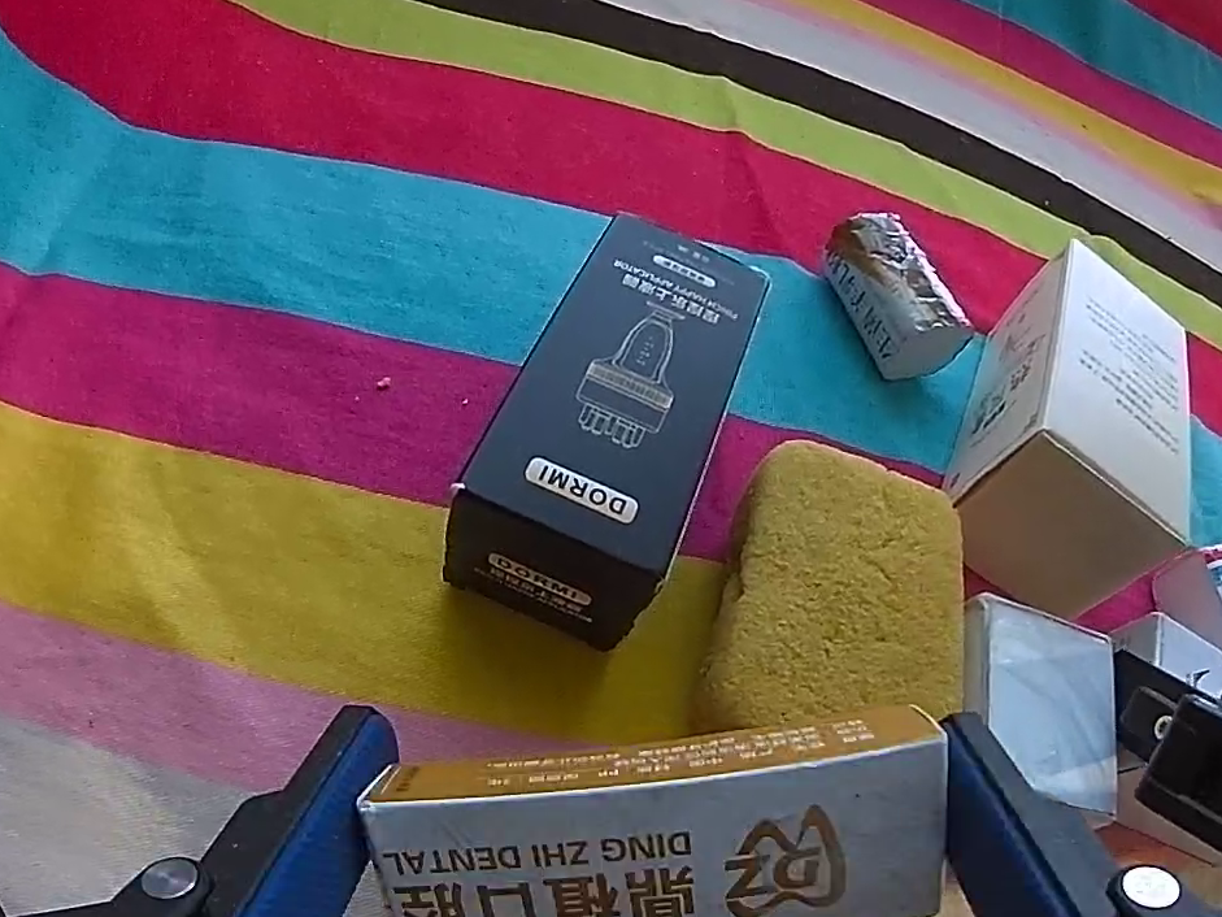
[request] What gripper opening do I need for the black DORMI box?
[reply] I'd say 38 mm.
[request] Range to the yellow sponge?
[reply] About 149 mm from the camera.
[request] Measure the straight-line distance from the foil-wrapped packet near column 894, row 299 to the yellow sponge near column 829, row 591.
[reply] Straight line: 102 mm.
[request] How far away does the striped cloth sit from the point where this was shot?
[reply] 174 mm or so.
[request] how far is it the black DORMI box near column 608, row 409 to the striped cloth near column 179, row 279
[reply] It's about 124 mm.
